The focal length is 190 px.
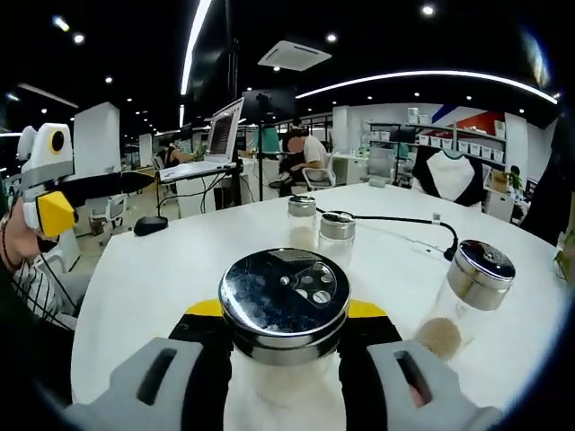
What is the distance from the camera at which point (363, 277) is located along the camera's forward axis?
0.24m

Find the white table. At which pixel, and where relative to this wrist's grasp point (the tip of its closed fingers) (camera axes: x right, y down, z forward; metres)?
[153,287], offset (-0.201, 0.048, 0.081)

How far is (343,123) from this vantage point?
5.29 m

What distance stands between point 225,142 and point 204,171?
0.528 ft

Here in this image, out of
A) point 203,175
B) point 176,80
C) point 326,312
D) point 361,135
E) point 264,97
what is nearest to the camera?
point 326,312

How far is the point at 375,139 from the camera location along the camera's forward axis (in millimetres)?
4745

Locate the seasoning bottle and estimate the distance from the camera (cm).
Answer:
(284, 301), 6.6 cm

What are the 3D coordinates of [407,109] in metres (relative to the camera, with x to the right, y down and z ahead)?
(3.299, -2.862, 3.763)

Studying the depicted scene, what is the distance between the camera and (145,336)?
0.13m

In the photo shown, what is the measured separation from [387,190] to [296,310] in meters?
0.85

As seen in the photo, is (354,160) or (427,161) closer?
(427,161)

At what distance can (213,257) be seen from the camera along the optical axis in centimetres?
29.8

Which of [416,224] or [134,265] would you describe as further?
[416,224]

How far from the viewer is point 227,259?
291 millimetres

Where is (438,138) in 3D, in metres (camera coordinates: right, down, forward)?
(3.624, -1.817, 3.112)

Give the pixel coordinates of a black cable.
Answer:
(404, 220)

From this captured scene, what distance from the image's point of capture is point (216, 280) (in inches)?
9.51

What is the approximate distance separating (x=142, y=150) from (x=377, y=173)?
232.99 inches

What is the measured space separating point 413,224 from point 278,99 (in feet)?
5.89

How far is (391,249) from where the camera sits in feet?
1.01
